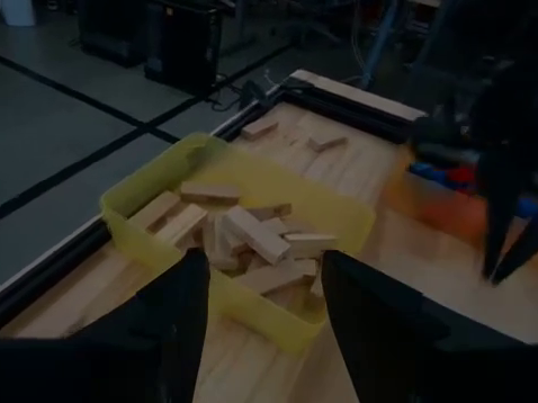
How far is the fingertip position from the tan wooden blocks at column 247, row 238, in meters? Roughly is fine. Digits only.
0.27
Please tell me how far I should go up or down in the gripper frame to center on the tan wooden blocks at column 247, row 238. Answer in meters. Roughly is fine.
down 0.10
